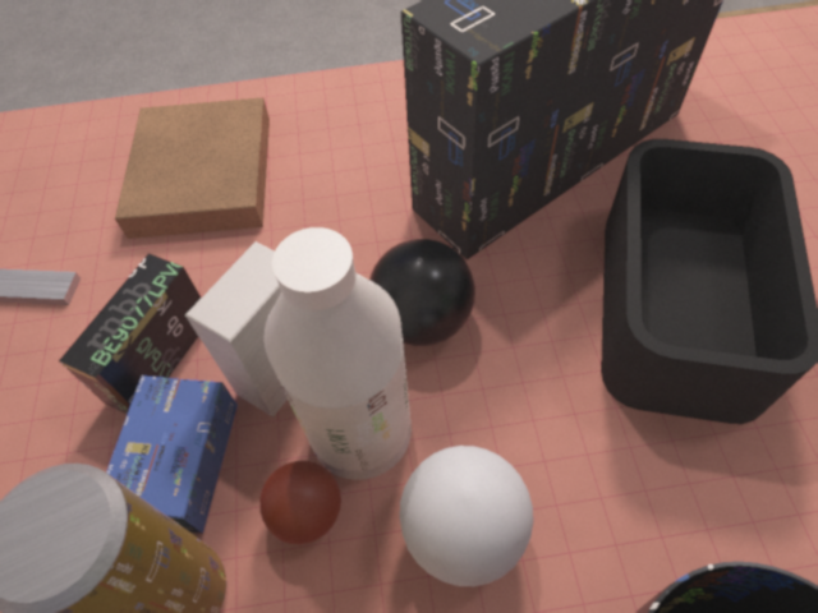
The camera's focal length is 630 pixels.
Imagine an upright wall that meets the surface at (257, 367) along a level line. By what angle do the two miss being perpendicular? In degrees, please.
90
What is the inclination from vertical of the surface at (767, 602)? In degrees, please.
3
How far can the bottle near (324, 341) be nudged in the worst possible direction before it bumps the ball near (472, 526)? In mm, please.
20
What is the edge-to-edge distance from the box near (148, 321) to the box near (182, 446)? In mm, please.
5
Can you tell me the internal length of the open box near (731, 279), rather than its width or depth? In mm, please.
148
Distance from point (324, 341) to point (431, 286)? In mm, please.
120
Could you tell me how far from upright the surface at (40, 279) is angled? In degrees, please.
90
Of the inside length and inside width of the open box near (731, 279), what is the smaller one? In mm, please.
83
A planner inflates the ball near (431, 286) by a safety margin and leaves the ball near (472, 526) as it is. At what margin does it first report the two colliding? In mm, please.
70
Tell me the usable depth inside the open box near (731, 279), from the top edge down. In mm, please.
59
